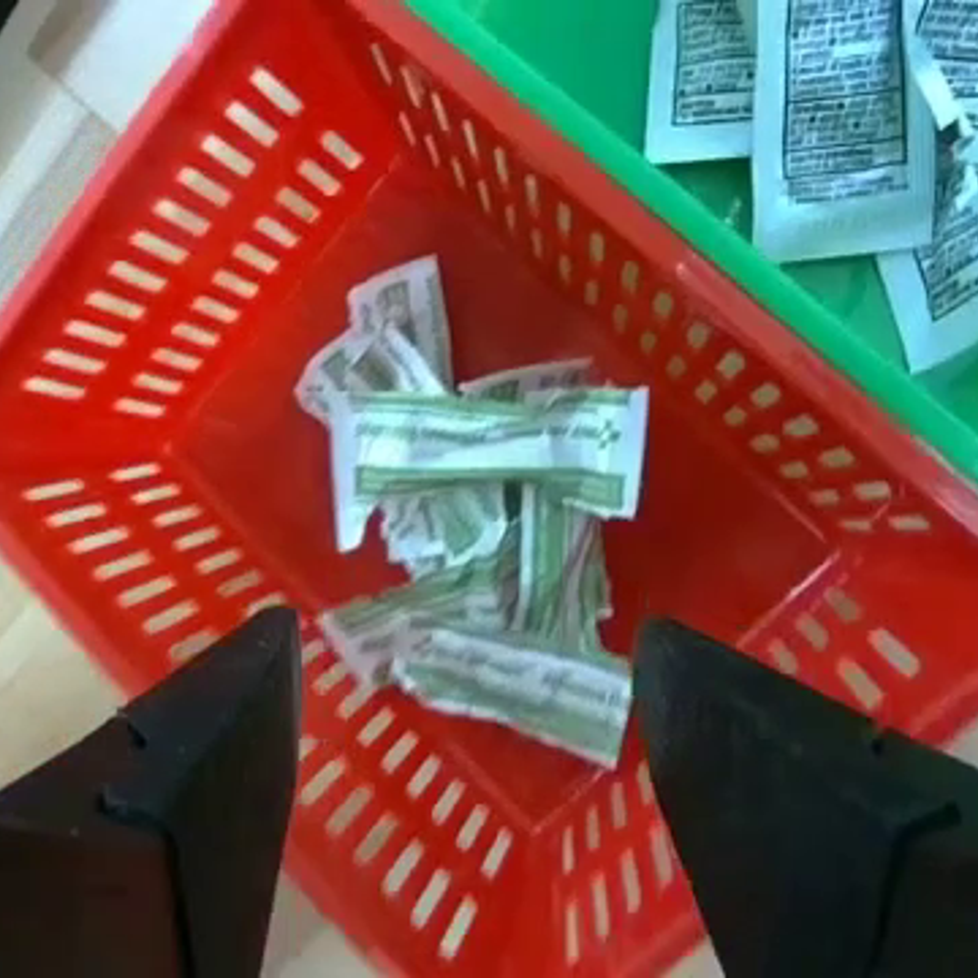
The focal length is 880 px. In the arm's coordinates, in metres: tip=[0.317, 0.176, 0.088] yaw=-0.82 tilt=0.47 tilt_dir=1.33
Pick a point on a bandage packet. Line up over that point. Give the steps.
Bandage packet: pixel (965, 283)
Going straight down, the gripper lands at: (536, 608)
Error right in the image ≈ 0.074 m
Error up in the image ≈ 0.057 m
Image right, in the arm's axes = (cos(yaw), sin(yaw)) = (cos(-0.82), sin(-0.82)) = (0.682, -0.731)
Image up, in the arm's axes = (-sin(yaw), cos(yaw)) = (0.731, 0.682)
Move = error right * image right + error up * image up = 0.074 * (0.682, -0.731) + 0.057 * (0.731, 0.682) = (0.092, -0.015) m
New position = tip + move = (0.317, 0.176) + (0.092, -0.015) = (0.409, 0.161) m
Length of the move = sqrt(0.092^2 + (-0.015)^2) = 0.093 m
Lined up before the move (within 0.02 m)? 0.093 >= 0.02, so no
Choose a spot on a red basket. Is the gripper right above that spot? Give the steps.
Red basket: pixel (324, 158)
Going straight down, the gripper lands at: (536, 608)
Error right in the image ≈ -0.041 m
Error up in the image ≈ 0.090 m
Image right, in the arm's axes = (cos(yaw), sin(yaw)) = (cos(-0.82), sin(-0.82)) = (0.682, -0.731)
Image up, in the arm's axes = (-sin(yaw), cos(yaw)) = (0.731, 0.682)
Move = error right * image right + error up * image up = -0.041 * (0.682, -0.731) + 0.090 * (0.731, 0.682) = (0.038, 0.091) m
New position = tip + move = (0.317, 0.176) + (0.038, 0.091) = (0.355, 0.267) m
Length of the move = sqrt(0.038^2 + 0.091^2) = 0.099 m
Lined up (within 0.02 m)? 0.099 >= 0.02, so no
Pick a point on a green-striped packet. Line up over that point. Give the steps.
Green-striped packet: pixel (487, 677)
Going straight down, the gripper lands at: (536, 608)
Error right in the image ≈ -0.010 m
Error up in the image ≈ -0.014 m
Image right, in the arm's axes = (cos(yaw), sin(yaw)) = (cos(-0.82), sin(-0.82)) = (0.682, -0.731)
Image up, in the arm's axes = (-sin(yaw), cos(yaw)) = (0.731, 0.682)
Move = error right * image right + error up * image up = -0.010 * (0.682, -0.731) + (-0.014) * (0.731, 0.682) = (-0.017, -0.002) m
New position = tip + move = (0.317, 0.176) + (-0.017, -0.002) = (0.300, 0.174) m
Length of the move = sqrt((-0.017)^2 + (-0.002)^2) = 0.017 m
Lined up before the move (within 0.02 m)? 0.017 < 0.02, so yes
